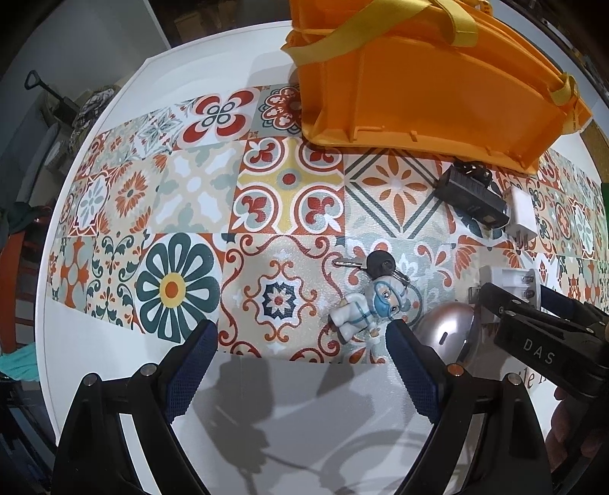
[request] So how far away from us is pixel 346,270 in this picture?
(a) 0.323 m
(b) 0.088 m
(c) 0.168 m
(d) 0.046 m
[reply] c
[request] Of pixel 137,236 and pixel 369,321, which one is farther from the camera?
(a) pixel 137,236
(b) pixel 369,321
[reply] a
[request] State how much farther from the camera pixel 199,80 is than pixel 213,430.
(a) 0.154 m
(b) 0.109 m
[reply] b
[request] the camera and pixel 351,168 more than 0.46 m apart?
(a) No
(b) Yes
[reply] a
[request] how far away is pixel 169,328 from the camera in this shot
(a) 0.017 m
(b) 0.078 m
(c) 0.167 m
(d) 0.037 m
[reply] c
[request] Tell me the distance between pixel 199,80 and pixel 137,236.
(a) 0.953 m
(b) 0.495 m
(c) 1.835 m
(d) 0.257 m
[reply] d
